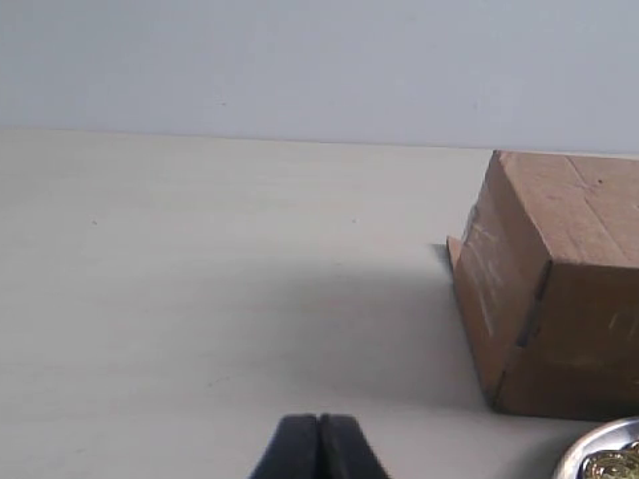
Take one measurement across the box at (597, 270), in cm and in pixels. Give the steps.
Actual span ≈ 16.1 cm
Edges: (595, 418), (600, 158)
Apparent span = √((600 − 595)² + (418 − 158)²) = 260 px
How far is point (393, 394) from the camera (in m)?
0.376
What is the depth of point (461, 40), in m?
0.624
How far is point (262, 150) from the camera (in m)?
0.639
